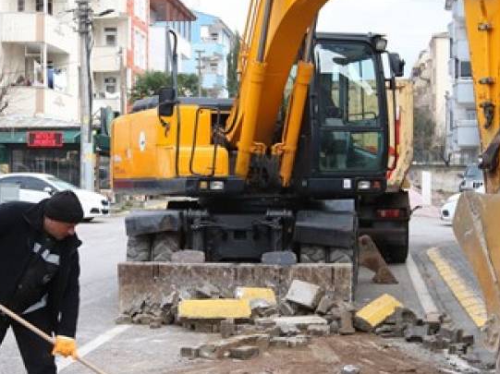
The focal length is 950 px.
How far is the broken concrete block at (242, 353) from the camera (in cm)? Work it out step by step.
Edges: (229, 352), (259, 352)
Actual span ≈ 25.9 cm
Apparent span = 259 - 229 = 30 px
Depth = focal length * actual span / apparent span = 950 * 25.9 / 30 = 820.2 cm
